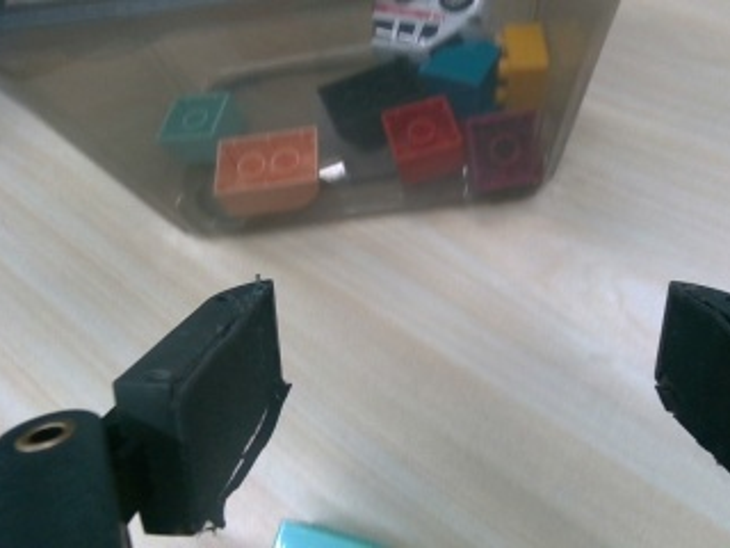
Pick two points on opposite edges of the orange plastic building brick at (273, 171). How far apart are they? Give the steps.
Actual size ≈ 4.1 cm
Endpoints: (215, 180), (315, 166)
Size in the image = √((315 − 215)² + (180 − 166)²) = 101 px
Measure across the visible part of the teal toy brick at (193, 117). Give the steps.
Actual size ≈ 1.8 cm
Endpoints: (177, 103), (218, 139)
Size in the image = √((218 − 177)² + (139 − 103)²) = 55 px
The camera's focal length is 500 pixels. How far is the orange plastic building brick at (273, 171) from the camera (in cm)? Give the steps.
Distance from the camera = focal length × actual size ÷ size in the image = 500 × 4.1 ÷ 101 = 20.3 cm
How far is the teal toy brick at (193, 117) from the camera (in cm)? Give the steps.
Distance from the camera = focal length × actual size ÷ size in the image = 500 × 1.8 ÷ 55 = 16.4 cm
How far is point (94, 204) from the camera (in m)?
0.266
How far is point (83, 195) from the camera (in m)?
0.269
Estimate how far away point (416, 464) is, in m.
0.188
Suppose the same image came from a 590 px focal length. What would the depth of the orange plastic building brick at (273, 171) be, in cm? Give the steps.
Distance from the camera = focal length × actual size ÷ size in the image = 590 × 4.1 ÷ 101 = 24.0 cm
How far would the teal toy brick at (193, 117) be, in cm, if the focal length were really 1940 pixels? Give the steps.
Distance from the camera = focal length × actual size ÷ size in the image = 1940 × 1.8 ÷ 55 = 63.5 cm
